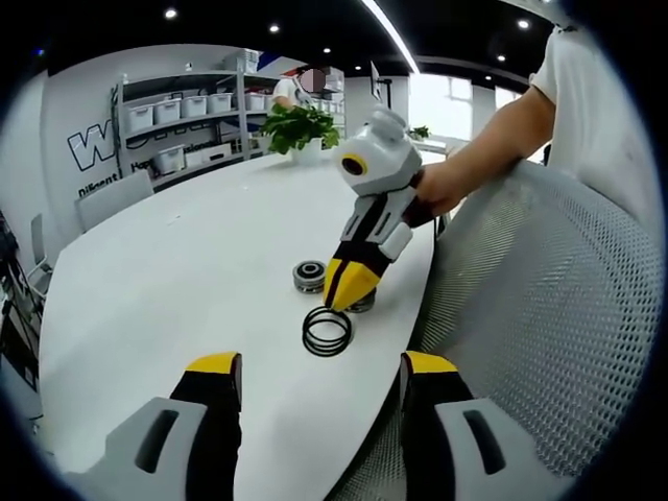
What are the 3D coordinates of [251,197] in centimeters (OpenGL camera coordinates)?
(-22.5, 16.4, -58.3)

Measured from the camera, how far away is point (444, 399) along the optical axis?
6.1 cm

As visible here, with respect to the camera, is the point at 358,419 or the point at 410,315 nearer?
the point at 358,419

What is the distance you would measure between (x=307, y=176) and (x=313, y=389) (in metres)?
0.714

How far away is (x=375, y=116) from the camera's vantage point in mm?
170

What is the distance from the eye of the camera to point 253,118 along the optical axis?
8.587 ft

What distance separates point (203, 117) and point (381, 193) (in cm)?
242.6

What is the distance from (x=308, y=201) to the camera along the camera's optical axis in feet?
1.702

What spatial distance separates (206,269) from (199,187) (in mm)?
697

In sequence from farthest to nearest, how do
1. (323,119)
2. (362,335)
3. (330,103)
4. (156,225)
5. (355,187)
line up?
(330,103), (323,119), (156,225), (355,187), (362,335)

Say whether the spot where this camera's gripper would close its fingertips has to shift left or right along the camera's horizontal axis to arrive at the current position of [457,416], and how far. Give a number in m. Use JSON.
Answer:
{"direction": "right", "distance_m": 0.037}

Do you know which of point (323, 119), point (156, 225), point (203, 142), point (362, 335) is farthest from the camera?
point (203, 142)

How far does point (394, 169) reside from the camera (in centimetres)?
18.2

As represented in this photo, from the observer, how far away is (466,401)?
0.180 ft

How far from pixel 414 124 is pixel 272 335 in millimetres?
5886

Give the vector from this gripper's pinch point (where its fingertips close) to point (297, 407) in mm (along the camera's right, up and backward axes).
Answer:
(-29, -59, -25)

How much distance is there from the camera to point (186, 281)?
0.272 metres

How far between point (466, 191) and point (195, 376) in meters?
0.294

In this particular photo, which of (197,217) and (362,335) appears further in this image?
(197,217)

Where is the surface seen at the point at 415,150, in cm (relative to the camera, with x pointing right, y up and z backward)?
(8.4, 10.4, -18.9)

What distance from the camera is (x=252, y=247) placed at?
34.5 cm

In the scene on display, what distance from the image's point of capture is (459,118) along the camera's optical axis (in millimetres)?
3910

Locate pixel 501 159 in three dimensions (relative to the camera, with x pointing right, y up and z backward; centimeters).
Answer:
(22.3, 12.6, -20.3)

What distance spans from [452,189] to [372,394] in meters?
0.222

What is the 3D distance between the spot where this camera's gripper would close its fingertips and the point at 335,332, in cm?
9.1

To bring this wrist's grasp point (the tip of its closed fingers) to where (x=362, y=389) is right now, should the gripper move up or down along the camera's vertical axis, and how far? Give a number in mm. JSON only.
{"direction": "down", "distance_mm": 49}

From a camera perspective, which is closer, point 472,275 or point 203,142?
point 472,275
